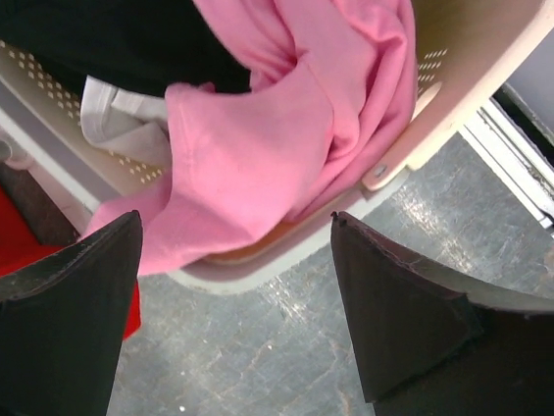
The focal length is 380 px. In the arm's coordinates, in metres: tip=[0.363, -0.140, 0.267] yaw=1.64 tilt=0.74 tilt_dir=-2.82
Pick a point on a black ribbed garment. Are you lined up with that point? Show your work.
Black ribbed garment: at (93, 15)
Spot straight below the gripper: (259, 193)
Error right in the picture ≈ -0.103 m
Error up in the picture ≈ 0.099 m
Picture right, in the arm's axes = (cos(yaw), sin(yaw)) = (cos(1.64), sin(1.64)) = (-0.069, 0.998)
Picture up, in the arm's axes = (-sin(yaw), cos(yaw)) = (-0.998, -0.069)
Move = error right × picture right + error up × picture up = -0.103 × (-0.069, 0.998) + 0.099 × (-0.998, -0.069) = (-0.092, -0.110) m
New position = tip + move = (0.363, -0.140) + (-0.092, -0.110) = (0.271, -0.250) m
Distance to move = √((-0.092)² + (-0.110)²) = 0.143 m
Lined up (within 0.02 m)? 0.143 ≥ 0.02, so no
